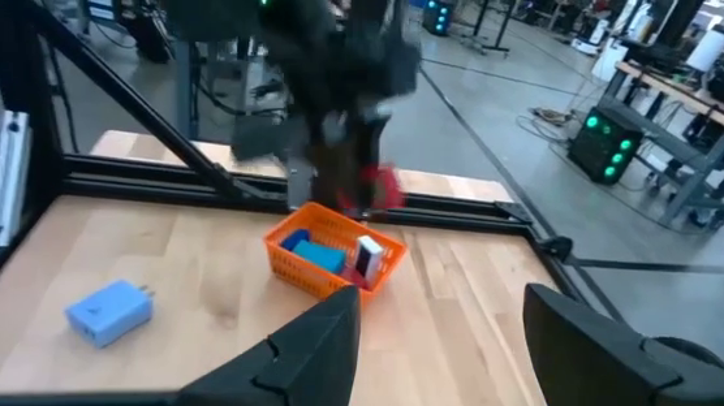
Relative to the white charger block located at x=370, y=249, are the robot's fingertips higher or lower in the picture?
Lower

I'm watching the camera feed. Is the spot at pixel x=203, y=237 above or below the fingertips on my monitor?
Above

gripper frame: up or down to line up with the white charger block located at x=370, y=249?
Down

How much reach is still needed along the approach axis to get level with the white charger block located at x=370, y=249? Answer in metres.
Around 0.39 m

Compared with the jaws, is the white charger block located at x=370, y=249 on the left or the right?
Left

